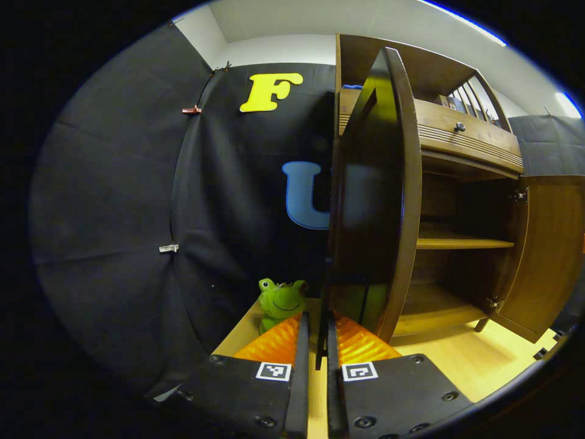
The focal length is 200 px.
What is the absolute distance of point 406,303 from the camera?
0.535 m

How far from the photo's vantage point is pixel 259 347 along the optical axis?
3.16 inches

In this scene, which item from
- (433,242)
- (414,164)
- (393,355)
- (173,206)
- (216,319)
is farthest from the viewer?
(216,319)

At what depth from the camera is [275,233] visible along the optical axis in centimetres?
83.6

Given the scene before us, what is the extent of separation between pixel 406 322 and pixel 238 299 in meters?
0.777

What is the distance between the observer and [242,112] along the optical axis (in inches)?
30.58

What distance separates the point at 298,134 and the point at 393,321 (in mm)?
844

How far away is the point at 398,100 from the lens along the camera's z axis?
77 millimetres

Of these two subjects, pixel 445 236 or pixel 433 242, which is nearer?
pixel 433 242

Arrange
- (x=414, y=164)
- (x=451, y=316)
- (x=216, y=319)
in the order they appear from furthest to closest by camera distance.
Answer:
(x=216, y=319) → (x=451, y=316) → (x=414, y=164)

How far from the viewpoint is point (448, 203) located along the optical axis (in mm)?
612

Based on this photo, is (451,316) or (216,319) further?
(216,319)

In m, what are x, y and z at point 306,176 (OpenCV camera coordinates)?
(0.054, -0.203, 0.791)

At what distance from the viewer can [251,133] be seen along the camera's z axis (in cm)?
78.7

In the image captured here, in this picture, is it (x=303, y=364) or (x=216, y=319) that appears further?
(x=216, y=319)

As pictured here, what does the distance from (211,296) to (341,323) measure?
0.971 meters

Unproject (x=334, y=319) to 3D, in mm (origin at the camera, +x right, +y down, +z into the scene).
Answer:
(25, 74, 110)

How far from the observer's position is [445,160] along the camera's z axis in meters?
0.314

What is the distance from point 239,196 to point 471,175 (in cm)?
89.5

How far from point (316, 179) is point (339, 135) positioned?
17.09 inches

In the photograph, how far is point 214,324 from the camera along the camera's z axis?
2.876 feet

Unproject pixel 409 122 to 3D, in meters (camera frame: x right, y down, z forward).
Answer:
(0.060, -0.060, 0.077)

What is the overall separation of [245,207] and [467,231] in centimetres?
92.3
